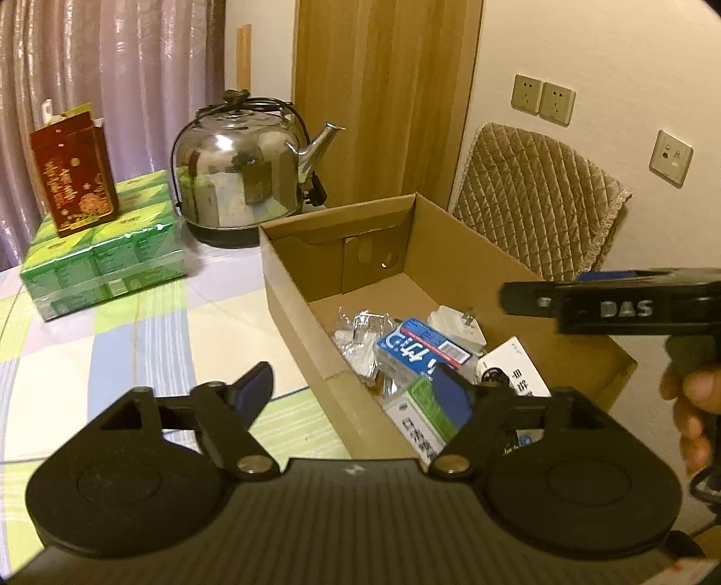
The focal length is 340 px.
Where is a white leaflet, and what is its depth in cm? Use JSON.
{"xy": [518, 365], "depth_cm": 29.8}
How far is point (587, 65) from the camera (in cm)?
46.4
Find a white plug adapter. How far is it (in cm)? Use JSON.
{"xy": [458, 326], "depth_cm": 35.3}
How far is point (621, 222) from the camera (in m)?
0.533
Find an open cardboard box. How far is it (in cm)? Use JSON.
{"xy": [297, 297], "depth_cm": 26.1}
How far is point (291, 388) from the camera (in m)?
0.336
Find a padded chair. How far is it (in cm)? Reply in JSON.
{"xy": [541, 194], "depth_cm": 63.7}
